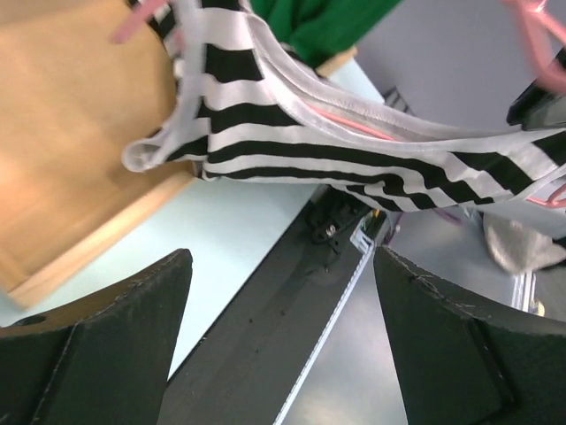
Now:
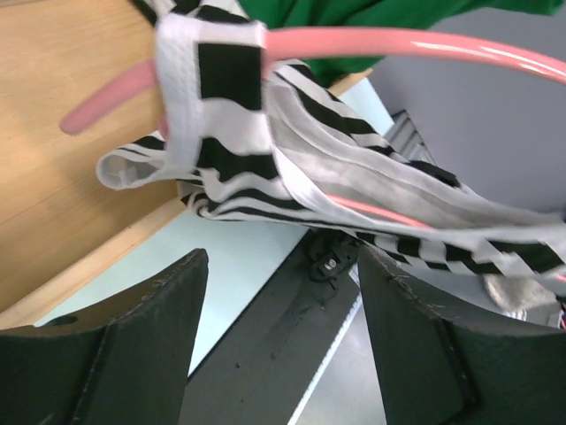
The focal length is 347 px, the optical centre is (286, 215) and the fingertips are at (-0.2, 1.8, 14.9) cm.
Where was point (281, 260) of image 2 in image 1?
[285, 228]
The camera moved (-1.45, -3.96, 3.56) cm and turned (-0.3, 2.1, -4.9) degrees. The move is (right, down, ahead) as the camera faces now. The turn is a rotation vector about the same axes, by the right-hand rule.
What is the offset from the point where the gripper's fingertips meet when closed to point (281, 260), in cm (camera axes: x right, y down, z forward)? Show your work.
Same point in image 1: (285, 228)
Lens distortion: small
Corrected for the turn = (285, 228) rotated by (0.3, -2.1, 4.9) degrees = (271, 226)
Parallax in y = 226 − 260 = -34 px
Pixels from centre = 226 − 215 = 11 px
Depth = (focal length × move down − pixels from centre × move ahead) / parallax = (347 × (-3.96) − 11 × 3.56) / (-34) = (-1374.12 − 39.16) / (-34) = -1413.28 / (-34) = 41.6 cm
Right of the camera = (x − centre x) × depth / focal length = (281 − 286) × 41.6 / 347 = -0.6 cm
Down from the camera = (y − centre y) × depth / focal length = (260 − 215) × 41.6 / 347 = 5.4 cm
Offset = (right, down, depth) − fingertips = (-0.6, 5.4, 41.6) − (-0.2, 1.8, 14.9) = (-0.4, 3.6, 26.7) cm
Is that point where the fingertips would close? no
